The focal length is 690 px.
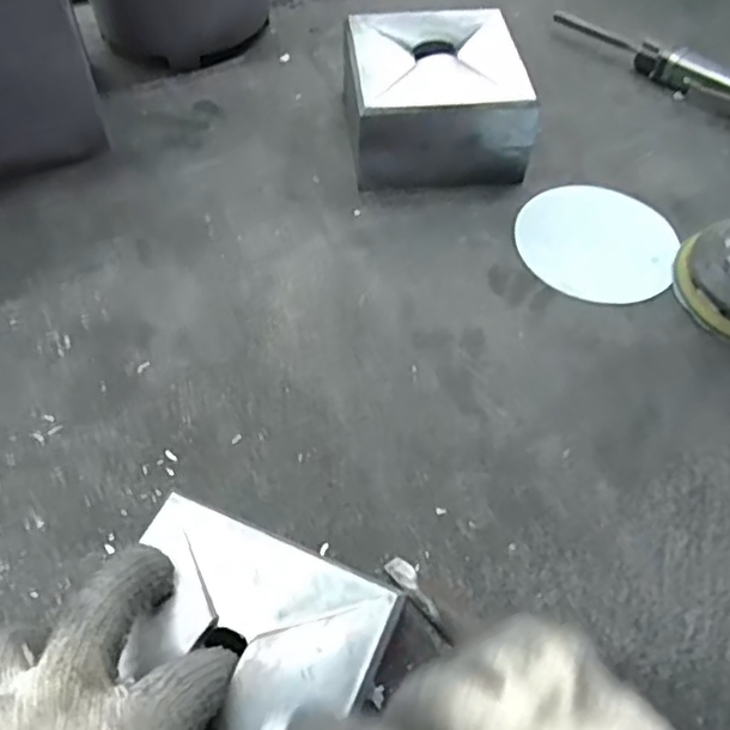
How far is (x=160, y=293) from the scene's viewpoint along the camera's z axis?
46.6cm

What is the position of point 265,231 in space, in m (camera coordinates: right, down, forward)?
(-0.073, -0.098, 0.504)

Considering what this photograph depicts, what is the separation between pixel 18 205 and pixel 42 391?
18.5cm

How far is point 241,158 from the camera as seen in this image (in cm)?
54.8

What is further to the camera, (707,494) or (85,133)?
(85,133)

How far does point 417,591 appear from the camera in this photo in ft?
1.142

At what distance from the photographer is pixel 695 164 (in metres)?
0.563

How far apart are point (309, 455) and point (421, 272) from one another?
16.3cm

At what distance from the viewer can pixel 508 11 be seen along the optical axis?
70.0 cm

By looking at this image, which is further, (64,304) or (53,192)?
(53,192)

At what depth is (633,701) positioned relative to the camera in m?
0.278

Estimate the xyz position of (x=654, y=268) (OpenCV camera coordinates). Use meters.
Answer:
(0.205, -0.068, 0.491)

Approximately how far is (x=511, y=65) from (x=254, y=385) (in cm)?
31.0

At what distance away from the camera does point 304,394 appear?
420 millimetres

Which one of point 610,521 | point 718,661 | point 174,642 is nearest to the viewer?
point 174,642

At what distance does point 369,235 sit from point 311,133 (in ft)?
0.415

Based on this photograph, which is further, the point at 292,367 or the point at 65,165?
the point at 65,165

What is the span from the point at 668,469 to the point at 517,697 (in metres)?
0.188

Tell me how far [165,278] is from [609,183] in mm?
348

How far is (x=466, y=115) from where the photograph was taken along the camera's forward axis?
1.640ft

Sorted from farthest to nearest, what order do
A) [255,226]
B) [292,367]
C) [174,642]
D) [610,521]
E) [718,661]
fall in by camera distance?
[255,226], [292,367], [610,521], [718,661], [174,642]

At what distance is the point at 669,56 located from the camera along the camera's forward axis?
0.615 meters

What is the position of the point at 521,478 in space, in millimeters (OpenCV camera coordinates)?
(89, 64, 392)
